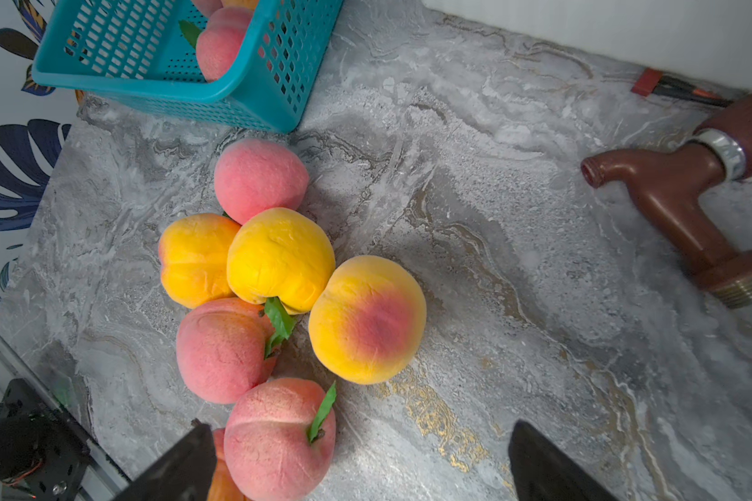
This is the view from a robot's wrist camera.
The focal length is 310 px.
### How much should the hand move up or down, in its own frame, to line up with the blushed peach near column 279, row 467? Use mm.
down 93

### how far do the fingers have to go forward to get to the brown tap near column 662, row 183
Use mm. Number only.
117

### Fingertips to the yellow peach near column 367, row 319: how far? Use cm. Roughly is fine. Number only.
8

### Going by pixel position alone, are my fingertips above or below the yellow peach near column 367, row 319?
below

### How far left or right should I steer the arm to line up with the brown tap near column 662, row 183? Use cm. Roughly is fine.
right 17

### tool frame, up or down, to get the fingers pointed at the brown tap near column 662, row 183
up

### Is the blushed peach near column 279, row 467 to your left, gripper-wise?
yes

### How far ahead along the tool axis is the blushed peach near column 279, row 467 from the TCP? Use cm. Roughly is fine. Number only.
5

